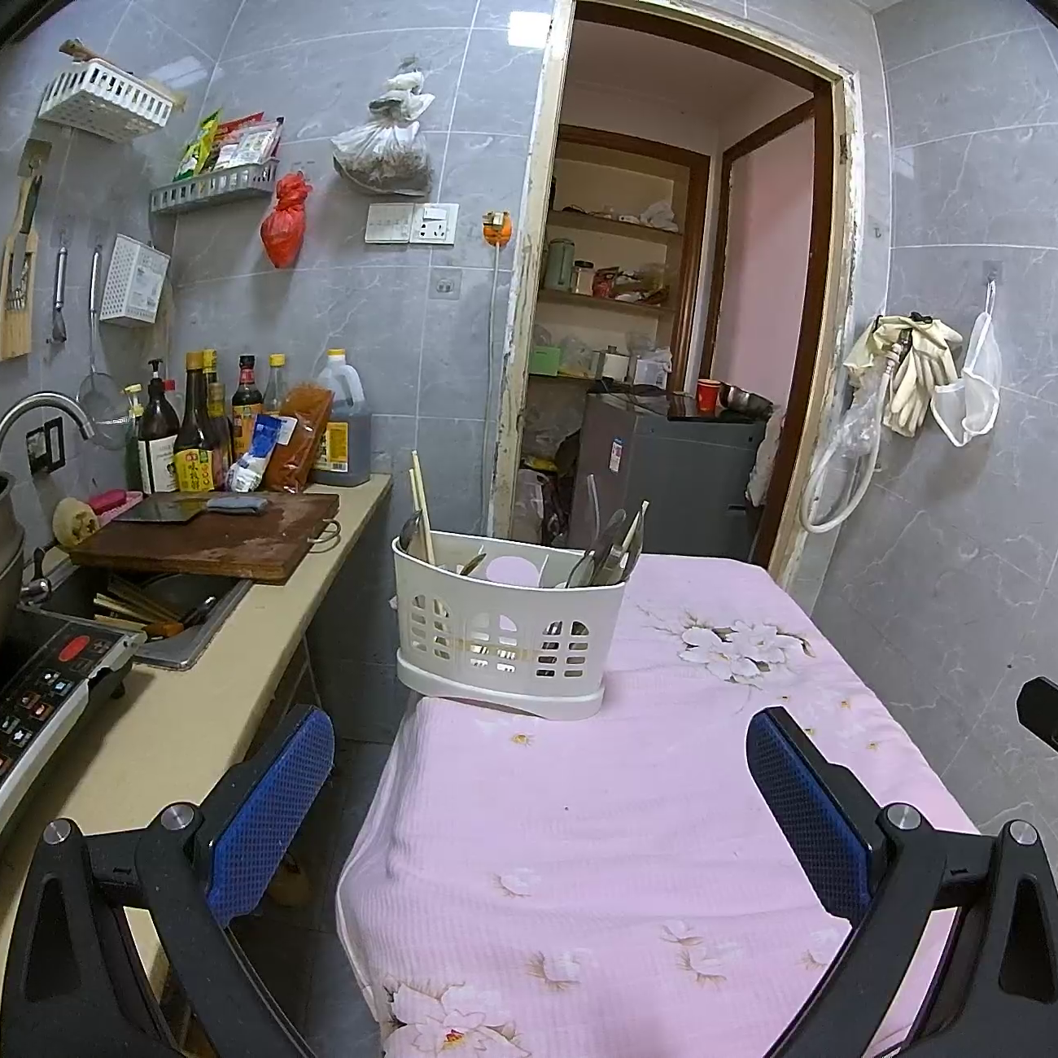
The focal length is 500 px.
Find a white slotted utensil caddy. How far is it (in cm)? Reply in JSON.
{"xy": [509, 636], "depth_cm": 37.6}
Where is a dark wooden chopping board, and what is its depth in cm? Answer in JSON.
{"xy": [207, 542], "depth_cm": 53.7}
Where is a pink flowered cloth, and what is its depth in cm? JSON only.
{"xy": [631, 815], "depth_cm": 32.0}
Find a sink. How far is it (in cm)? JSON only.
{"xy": [150, 611], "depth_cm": 47.0}
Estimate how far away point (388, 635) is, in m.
1.11
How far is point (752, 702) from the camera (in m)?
0.44
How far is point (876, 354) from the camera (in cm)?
81.8
